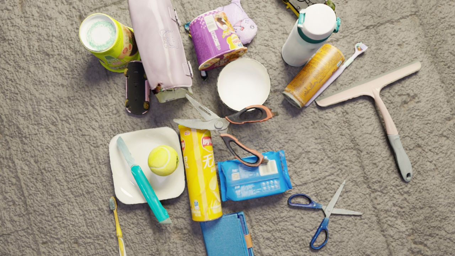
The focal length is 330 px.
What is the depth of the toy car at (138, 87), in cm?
74.2
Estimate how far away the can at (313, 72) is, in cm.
71.8
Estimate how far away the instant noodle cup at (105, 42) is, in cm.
70.5
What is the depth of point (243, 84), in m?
0.687
